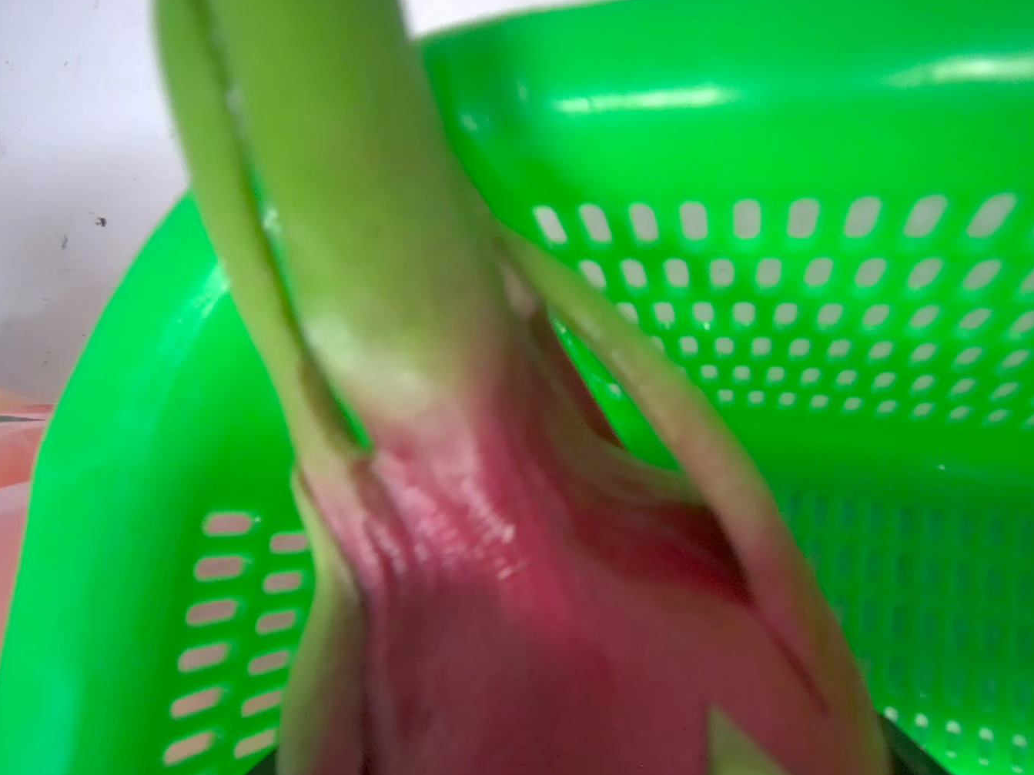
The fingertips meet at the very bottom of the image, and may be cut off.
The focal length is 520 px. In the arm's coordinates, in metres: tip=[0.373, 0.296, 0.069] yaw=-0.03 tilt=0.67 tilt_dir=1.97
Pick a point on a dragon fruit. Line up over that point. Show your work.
Dragon fruit: at (458, 733)
Spot straight below the gripper: (656, 667)
Error right in the picture ≈ -0.005 m
Error up in the picture ≈ 0.015 m (measured in the arm's xy plane; from this camera angle, the point appears below the landing spot)
Picture right, in the arm's axes = (cos(yaw), sin(yaw)) = (cos(-0.03), sin(-0.03)) = (1.000, -0.030)
Picture up, in the arm's axes = (-sin(yaw), cos(yaw)) = (0.030, 1.000)
Move = error right × picture right + error up × picture up = -0.005 × (1.000, -0.030) + 0.015 × (0.030, 1.000) = (-0.005, 0.015) m
Goal = tip + move = (0.373, 0.296) + (-0.005, 0.015) = (0.368, 0.311) m
Distance to move = √((-0.005)² + 0.015²) = 0.016 m
Lined up before moving (within 0.02 m)? 0.016 < 0.02, so yes
